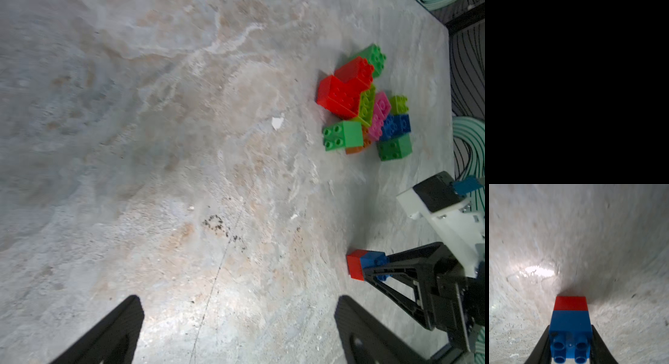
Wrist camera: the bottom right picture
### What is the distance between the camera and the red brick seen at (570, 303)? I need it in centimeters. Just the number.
10.0

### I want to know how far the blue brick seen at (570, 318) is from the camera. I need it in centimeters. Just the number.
8.2

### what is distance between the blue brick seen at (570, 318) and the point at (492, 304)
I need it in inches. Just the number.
4.0

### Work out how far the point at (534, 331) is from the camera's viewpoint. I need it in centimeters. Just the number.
13.6

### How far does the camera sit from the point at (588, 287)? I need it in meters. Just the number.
0.108

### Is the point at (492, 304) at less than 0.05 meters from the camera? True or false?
False.

